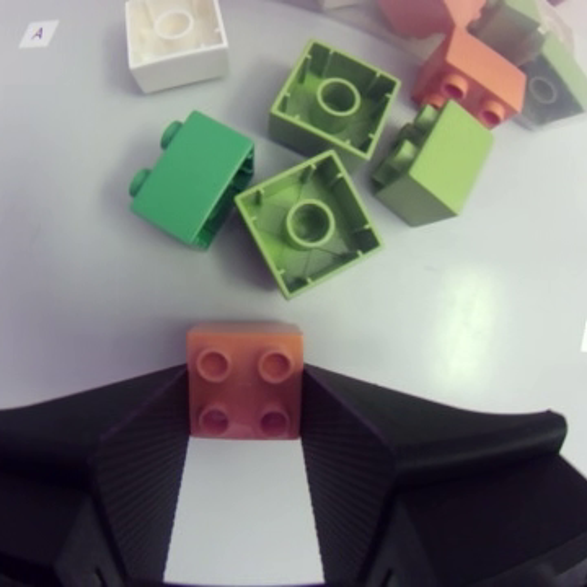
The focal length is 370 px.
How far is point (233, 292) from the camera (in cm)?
12.1
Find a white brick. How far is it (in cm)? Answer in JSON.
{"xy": [176, 38], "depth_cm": 10.0}
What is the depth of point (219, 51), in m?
0.101
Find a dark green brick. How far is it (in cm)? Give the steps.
Position in the image: (191, 180)
Edge pixels: (160, 228), (226, 125)
Apparent span = sqrt((226 - 160)^2 + (228 - 125)^2) = 122 px
True span ≈ 3.1 cm
Distance from the camera = focal length * true span / apparent span = 370 * 3.1 / 122 = 9.4 cm
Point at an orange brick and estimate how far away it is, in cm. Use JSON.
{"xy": [243, 380], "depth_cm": 9.3}
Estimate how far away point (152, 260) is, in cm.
12.2
